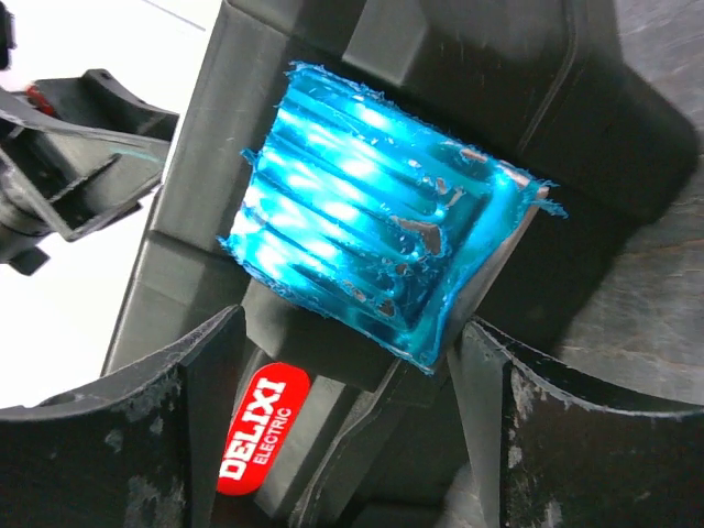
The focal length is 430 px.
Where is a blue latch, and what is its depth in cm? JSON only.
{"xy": [385, 242], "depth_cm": 10.4}
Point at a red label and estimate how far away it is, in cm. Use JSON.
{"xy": [264, 427], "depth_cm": 19.0}
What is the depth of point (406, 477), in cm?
24.5
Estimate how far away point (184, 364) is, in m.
0.096
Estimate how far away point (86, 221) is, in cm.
24.5
